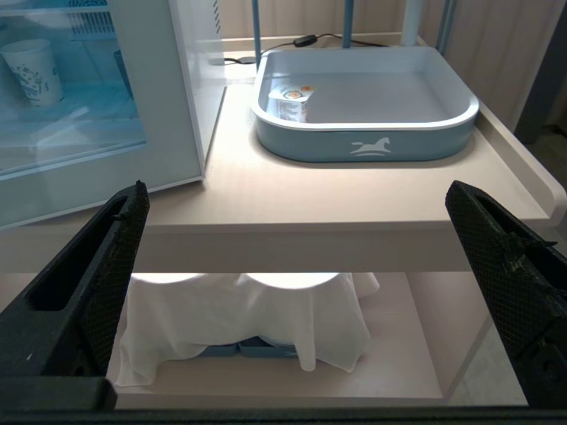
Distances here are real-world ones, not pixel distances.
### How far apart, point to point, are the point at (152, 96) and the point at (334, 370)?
66.9cm

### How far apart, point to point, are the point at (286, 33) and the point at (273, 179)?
61.8cm

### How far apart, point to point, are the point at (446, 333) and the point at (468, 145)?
38.6cm

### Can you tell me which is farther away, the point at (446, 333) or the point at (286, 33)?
the point at (286, 33)

